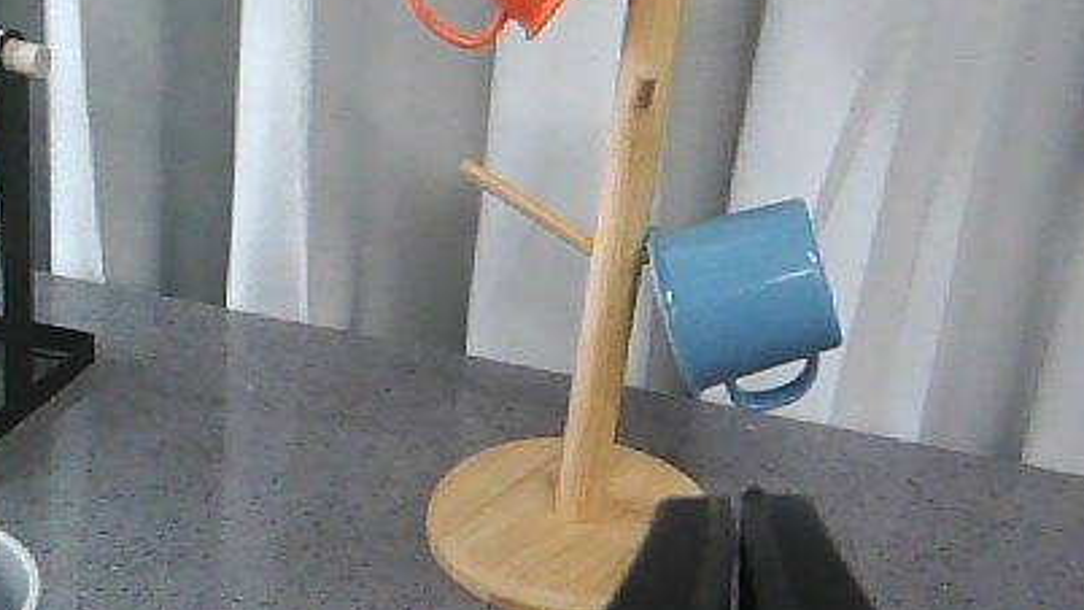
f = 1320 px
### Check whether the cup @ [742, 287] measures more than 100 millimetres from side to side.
no

